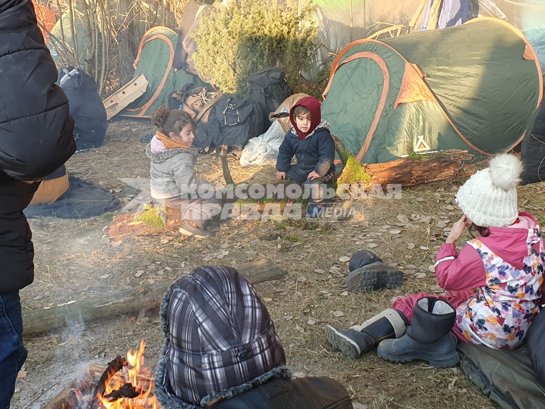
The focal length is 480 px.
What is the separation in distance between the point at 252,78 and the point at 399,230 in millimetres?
3928

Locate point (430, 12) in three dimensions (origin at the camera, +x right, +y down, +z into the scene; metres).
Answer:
(3.01, -3.67, 9.18)

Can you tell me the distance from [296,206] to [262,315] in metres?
4.24

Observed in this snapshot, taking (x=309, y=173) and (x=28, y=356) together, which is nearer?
(x=28, y=356)

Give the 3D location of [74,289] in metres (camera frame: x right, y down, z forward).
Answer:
(-1.73, 0.74, 4.13)

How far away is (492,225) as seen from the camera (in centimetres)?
284

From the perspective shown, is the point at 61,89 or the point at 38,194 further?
the point at 38,194

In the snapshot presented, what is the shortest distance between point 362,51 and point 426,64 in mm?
910

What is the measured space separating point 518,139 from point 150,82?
22.9ft

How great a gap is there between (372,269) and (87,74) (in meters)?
6.90

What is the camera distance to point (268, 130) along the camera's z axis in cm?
739

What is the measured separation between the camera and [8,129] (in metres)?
1.39

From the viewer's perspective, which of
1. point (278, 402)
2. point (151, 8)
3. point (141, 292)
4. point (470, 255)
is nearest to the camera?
point (278, 402)

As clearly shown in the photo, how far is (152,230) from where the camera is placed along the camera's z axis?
5.19m

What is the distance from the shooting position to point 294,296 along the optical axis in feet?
13.3

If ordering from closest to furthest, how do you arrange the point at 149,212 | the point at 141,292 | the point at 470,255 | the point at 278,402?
the point at 278,402 → the point at 470,255 → the point at 141,292 → the point at 149,212

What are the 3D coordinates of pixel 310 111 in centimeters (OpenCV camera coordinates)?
(44, -108, 558)

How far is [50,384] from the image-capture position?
3.06 metres

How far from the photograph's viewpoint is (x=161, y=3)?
1074 centimetres

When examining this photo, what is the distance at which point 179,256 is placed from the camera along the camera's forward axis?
15.5 feet

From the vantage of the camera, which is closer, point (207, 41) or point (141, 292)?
point (141, 292)

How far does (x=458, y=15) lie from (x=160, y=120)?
6.40 m

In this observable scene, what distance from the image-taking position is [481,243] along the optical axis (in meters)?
2.89
